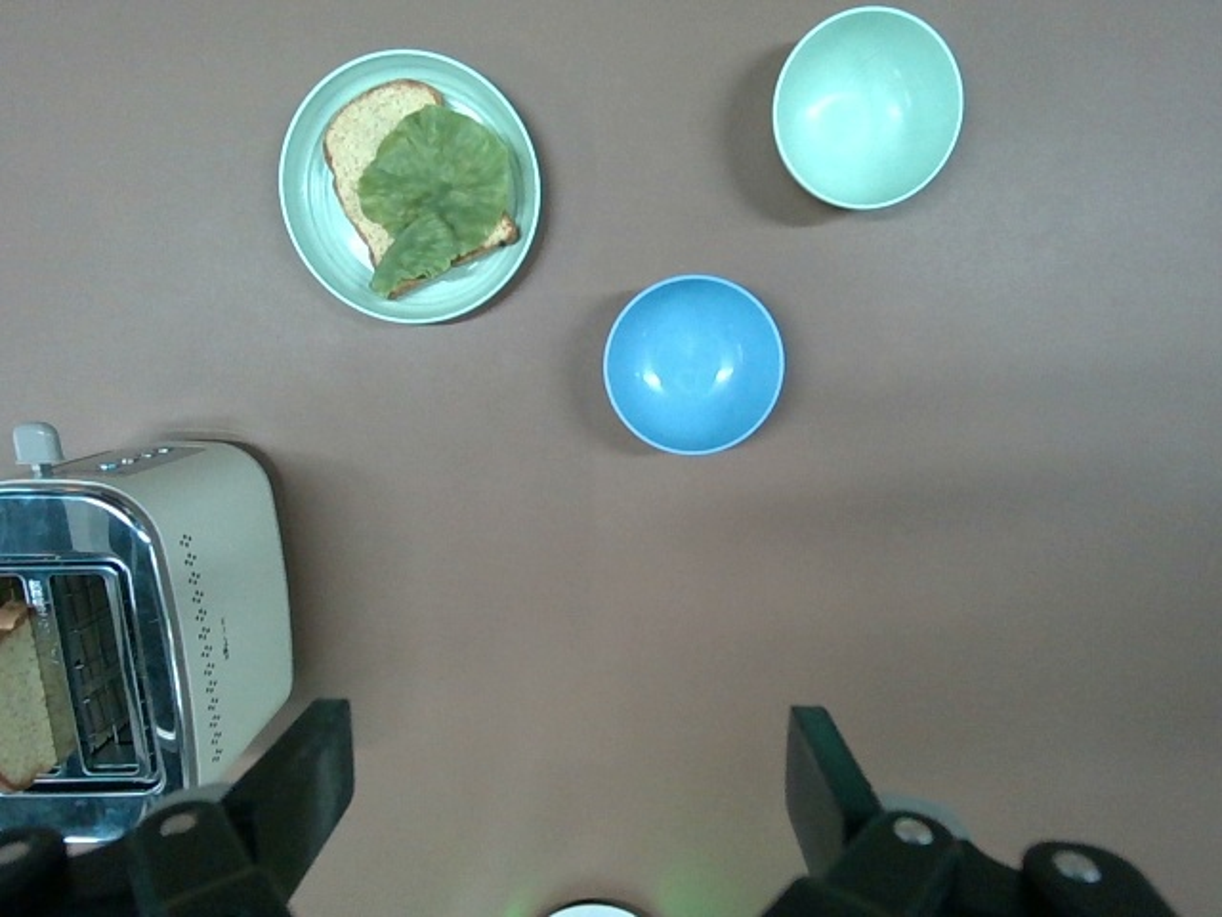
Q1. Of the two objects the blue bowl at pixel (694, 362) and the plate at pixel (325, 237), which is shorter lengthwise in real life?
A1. the blue bowl

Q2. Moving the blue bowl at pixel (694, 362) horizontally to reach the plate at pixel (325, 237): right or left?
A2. left

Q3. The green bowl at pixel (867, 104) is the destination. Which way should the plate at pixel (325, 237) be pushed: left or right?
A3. right

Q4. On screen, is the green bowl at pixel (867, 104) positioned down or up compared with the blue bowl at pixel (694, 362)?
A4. up

